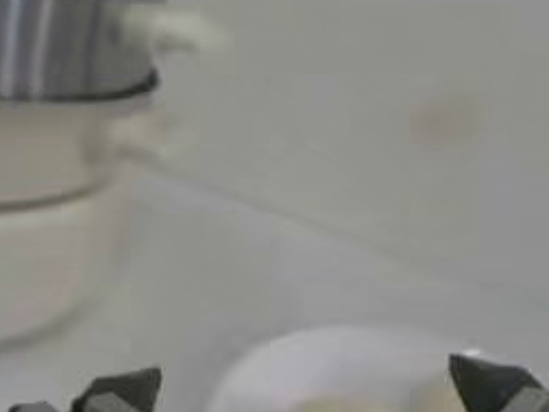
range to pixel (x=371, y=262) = 69.0 centimetres
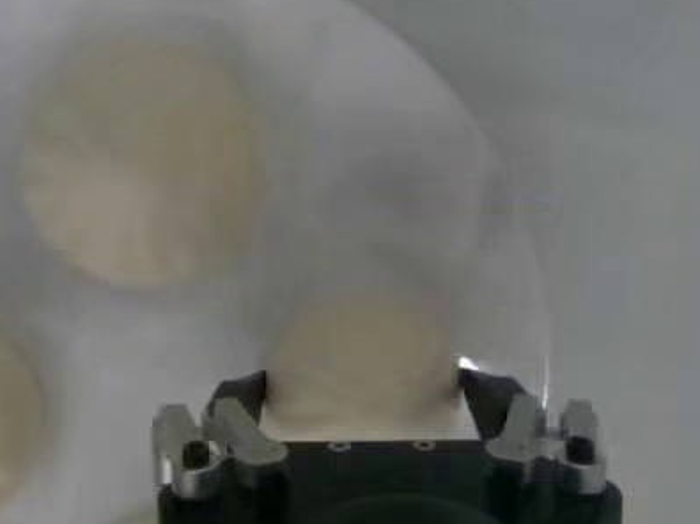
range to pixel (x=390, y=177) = 23.1 centimetres
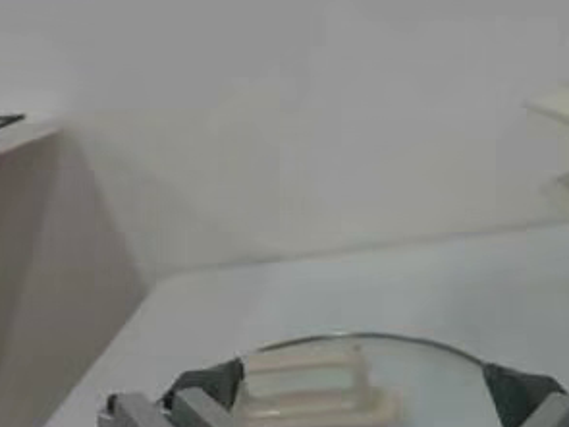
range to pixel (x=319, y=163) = 72.2 centimetres
